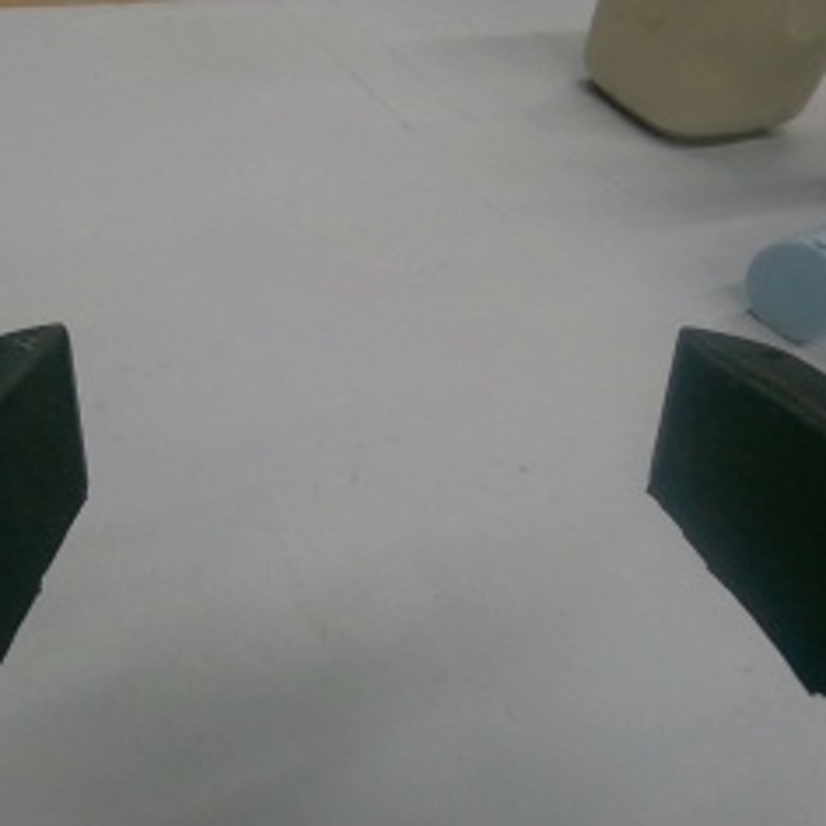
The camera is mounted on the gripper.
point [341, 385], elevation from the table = 0.0 cm
